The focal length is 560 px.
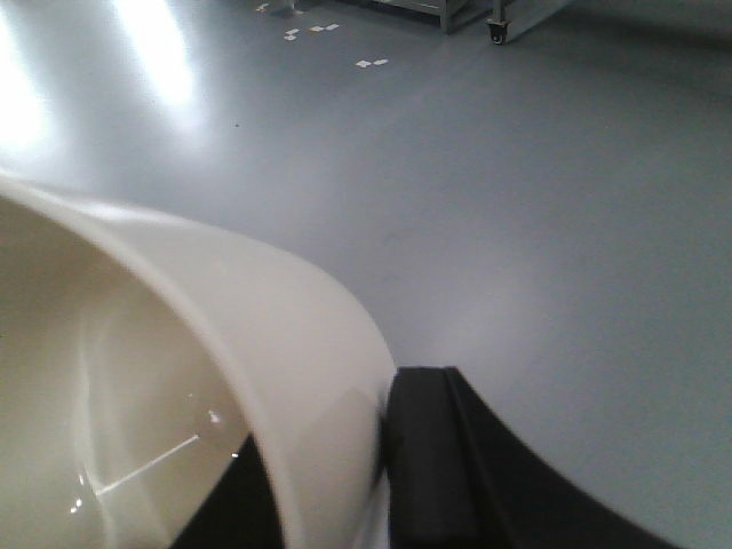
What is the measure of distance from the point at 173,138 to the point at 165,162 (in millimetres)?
164

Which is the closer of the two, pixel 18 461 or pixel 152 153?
pixel 18 461

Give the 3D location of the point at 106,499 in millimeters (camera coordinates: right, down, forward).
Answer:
(-80, 75, 177)

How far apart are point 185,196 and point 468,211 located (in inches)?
37.06

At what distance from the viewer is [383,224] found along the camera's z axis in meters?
1.64

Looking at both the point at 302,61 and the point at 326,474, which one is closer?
the point at 326,474

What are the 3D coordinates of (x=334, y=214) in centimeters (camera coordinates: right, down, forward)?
(-9.3, -12.6, 170.6)

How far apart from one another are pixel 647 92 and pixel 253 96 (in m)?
1.48

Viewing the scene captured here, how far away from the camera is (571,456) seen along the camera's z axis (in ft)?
3.51

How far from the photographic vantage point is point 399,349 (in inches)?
51.55

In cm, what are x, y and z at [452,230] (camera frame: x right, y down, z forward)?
(24.0, -7.1, 156.9)

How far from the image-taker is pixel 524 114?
6.344 feet

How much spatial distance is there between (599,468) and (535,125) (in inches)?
46.23

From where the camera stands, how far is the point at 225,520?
0.08 metres

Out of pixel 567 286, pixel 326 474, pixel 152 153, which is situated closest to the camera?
pixel 326 474

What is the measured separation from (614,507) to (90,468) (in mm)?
971

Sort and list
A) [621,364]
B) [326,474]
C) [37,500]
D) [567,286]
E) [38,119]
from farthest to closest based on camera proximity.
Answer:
[38,119] → [567,286] → [621,364] → [37,500] → [326,474]

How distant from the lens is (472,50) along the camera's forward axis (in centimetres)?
234.0

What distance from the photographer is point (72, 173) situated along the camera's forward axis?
83.87 inches

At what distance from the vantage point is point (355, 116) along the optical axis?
2108mm

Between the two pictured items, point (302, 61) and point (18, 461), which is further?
point (302, 61)

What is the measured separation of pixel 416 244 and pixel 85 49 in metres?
2.47

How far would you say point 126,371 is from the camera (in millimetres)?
176
